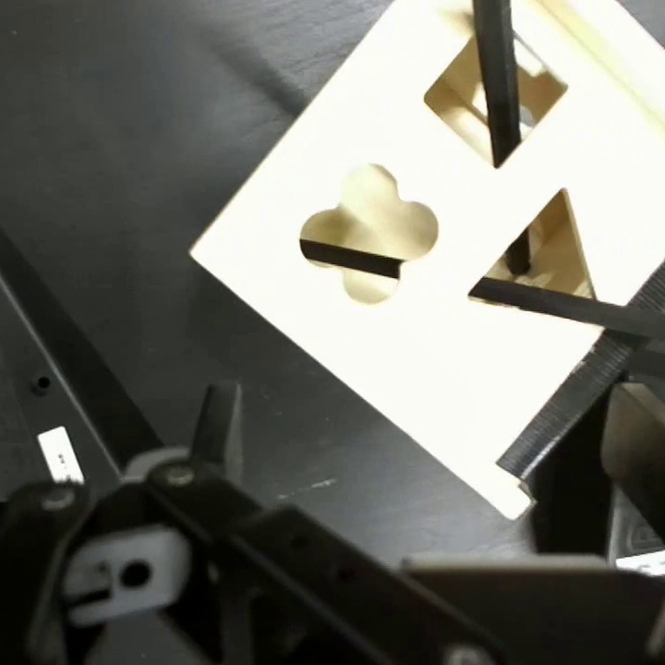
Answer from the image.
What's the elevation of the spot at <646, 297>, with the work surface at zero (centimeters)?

13.3

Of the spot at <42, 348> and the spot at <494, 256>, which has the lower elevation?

spot at <42, 348>

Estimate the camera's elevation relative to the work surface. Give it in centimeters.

34.4

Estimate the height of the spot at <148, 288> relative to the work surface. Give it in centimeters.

0.0

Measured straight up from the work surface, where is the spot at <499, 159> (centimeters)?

11.9

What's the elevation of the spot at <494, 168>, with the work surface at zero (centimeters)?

13.0

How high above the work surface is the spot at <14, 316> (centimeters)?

3.0

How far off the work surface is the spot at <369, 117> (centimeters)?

13.4

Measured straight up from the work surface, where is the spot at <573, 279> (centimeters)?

12.6

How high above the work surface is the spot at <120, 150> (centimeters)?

0.0

